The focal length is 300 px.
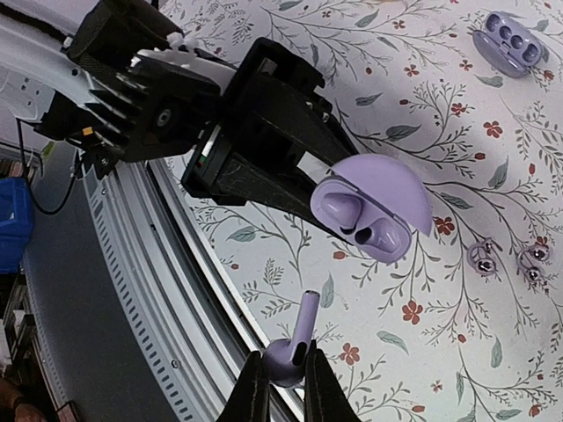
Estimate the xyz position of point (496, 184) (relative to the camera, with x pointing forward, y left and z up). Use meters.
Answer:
(0.201, -0.173, 0.020)

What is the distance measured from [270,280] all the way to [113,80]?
0.735 feet

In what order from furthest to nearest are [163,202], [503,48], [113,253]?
[113,253] → [163,202] → [503,48]

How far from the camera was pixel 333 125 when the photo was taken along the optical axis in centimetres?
16.9

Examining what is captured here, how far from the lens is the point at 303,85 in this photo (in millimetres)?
167

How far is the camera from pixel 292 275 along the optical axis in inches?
10.35

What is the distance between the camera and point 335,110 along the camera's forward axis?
27.1 cm

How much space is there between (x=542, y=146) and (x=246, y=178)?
9.62 inches

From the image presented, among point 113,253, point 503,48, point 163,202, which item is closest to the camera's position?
point 503,48

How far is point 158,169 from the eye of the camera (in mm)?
361

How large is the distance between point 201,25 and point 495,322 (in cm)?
51.0

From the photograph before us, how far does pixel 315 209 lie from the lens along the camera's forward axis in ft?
0.414

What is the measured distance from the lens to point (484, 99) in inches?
8.37

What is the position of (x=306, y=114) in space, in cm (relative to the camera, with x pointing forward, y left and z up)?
(13.5, -1.1, 4.4)

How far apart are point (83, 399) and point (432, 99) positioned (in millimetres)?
681

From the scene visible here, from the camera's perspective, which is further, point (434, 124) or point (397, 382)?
point (434, 124)

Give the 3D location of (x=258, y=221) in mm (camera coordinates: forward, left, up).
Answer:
(287, 24, -12)

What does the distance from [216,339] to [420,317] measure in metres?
0.199

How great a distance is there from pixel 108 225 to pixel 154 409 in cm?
26.6

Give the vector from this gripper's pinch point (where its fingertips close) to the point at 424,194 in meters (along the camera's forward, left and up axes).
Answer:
(0.010, -0.051, 0.058)

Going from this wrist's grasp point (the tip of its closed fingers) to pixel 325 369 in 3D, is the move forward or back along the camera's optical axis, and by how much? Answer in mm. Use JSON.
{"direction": "back", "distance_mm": 18}

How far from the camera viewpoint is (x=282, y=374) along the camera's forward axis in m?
0.077

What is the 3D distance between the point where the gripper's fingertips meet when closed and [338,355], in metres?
0.164

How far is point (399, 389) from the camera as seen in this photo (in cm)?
20.6

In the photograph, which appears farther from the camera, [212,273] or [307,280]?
[212,273]

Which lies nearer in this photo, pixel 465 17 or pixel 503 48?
pixel 503 48

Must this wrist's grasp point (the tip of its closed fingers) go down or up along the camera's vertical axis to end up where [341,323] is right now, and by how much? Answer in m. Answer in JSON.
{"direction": "down", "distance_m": 0.045}
